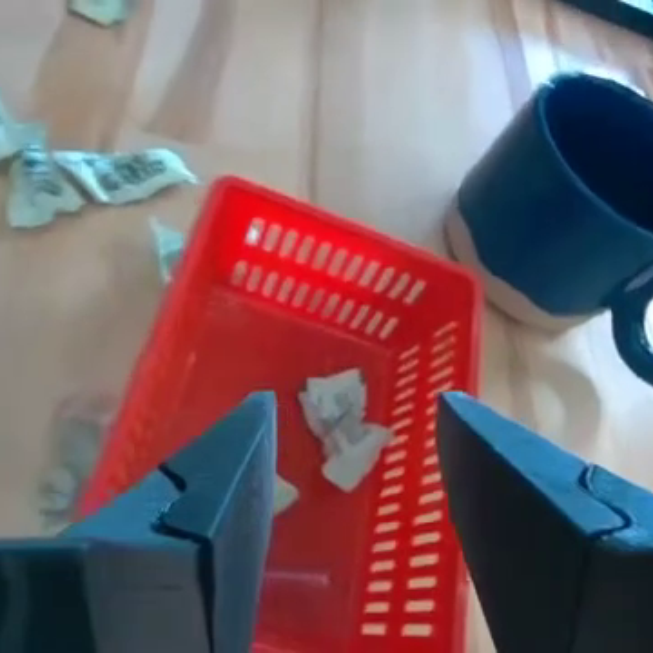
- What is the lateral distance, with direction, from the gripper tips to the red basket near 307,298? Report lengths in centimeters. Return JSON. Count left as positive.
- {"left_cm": 1.4}
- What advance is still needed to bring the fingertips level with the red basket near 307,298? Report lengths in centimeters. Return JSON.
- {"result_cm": 14.8}
